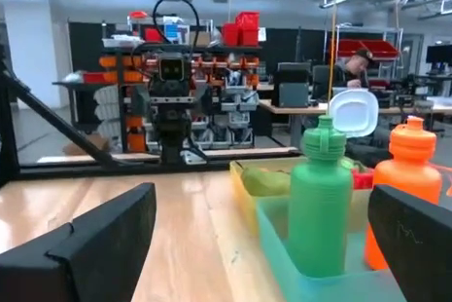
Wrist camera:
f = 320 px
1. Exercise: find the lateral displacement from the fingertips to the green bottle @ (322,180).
Right: 8.9 cm.
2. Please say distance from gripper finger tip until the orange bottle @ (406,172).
About 31.2 cm.
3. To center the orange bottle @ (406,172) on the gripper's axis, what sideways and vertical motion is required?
Right: 19.0 cm; down: 10.3 cm.
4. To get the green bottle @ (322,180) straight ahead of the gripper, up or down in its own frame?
Down.
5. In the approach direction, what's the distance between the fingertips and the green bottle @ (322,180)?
About 21.1 cm.
